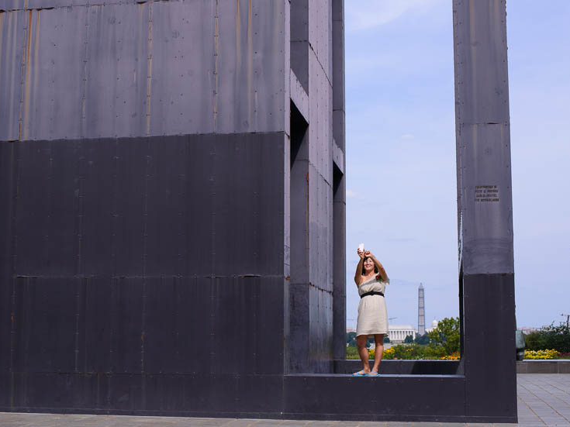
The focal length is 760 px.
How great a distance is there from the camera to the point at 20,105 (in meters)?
14.5

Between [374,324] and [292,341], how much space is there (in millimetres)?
2320

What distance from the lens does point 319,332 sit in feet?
55.6

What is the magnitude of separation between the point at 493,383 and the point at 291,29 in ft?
27.5

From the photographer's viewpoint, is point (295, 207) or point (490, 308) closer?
point (490, 308)

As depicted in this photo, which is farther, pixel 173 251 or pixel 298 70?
pixel 298 70

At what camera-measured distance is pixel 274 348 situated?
13.0 m

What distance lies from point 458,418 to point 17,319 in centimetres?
808

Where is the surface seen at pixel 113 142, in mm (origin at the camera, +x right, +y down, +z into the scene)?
(-3166, -1318, 14057)

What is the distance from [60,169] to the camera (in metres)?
14.2

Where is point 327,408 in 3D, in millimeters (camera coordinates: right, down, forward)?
(711, 3244, 12670)

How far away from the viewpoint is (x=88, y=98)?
14.2 m

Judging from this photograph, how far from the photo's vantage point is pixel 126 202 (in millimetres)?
13907

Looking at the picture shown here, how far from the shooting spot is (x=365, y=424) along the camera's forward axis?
477 inches

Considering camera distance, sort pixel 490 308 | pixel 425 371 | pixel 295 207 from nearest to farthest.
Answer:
pixel 490 308 → pixel 295 207 → pixel 425 371

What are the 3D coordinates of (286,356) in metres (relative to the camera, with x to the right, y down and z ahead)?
(0.03, 2.46, 13.12)

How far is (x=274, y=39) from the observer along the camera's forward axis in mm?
13688

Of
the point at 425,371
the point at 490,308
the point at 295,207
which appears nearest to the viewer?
the point at 490,308

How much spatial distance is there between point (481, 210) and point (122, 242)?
636cm

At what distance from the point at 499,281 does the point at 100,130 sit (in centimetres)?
764

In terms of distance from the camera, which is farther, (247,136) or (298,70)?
(298,70)

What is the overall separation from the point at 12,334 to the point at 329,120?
9.56 metres

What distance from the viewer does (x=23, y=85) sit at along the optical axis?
47.6 ft
